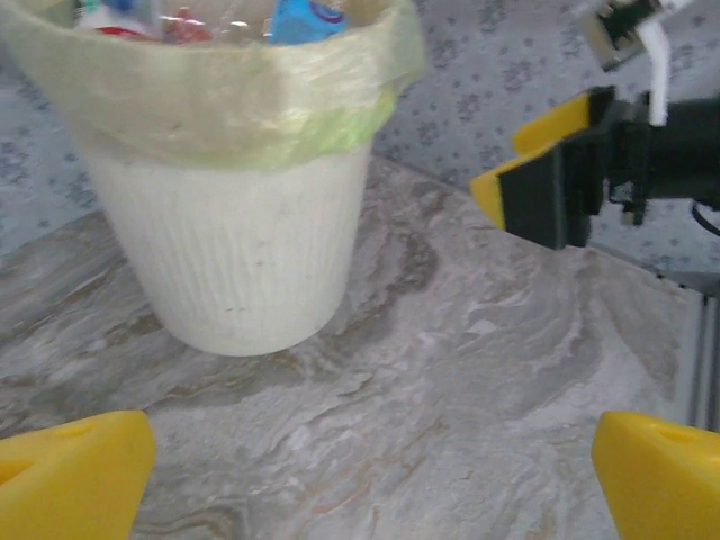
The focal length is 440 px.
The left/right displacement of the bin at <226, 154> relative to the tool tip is 3.3 inches left.
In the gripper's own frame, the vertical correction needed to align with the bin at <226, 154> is 0.9 inches up.
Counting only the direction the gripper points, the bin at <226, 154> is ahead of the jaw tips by 7.5 inches.
